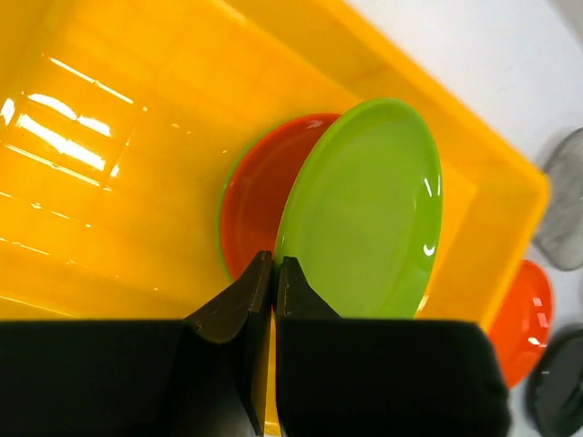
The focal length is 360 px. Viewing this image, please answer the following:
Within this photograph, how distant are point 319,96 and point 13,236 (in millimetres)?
208

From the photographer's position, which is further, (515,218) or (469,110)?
(515,218)

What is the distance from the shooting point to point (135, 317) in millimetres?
232

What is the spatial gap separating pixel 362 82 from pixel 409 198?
8.7cm

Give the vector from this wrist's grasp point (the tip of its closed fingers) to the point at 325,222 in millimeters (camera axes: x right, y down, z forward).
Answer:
(23, -16, 25)

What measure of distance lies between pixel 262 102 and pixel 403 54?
0.303 feet

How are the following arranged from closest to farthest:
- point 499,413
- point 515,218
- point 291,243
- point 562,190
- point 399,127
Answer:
point 499,413 → point 291,243 → point 399,127 → point 515,218 → point 562,190

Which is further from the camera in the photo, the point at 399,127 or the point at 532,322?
the point at 532,322

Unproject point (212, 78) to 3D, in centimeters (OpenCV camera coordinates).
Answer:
(-5.0, -9.0, 22.5)

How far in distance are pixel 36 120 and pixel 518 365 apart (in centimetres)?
48.9

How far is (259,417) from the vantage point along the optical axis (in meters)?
0.090

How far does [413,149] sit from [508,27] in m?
0.213

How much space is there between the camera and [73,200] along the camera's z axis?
0.677ft

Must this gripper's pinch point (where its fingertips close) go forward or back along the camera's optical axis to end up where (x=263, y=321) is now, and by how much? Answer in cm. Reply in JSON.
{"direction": "back", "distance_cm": 5.5}

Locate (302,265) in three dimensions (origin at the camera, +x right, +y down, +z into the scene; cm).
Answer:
(0.5, 2.0, 16.8)

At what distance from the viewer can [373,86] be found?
241 millimetres

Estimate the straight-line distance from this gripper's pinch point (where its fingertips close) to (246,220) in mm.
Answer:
90

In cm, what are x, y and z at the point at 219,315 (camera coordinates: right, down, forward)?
(-1.6, 2.1, 8.2)

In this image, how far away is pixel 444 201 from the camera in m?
0.317

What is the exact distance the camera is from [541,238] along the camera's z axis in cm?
38.4

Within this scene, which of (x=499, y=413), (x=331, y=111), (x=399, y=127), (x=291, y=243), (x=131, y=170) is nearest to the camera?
(x=499, y=413)

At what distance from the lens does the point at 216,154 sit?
0.234m

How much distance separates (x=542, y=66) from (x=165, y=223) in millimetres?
374

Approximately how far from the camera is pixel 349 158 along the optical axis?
6.98 inches

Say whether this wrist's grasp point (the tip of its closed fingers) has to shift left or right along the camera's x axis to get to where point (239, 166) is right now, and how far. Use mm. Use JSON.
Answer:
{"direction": "left", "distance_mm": 27}

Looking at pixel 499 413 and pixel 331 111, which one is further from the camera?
pixel 331 111

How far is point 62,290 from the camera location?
212 mm
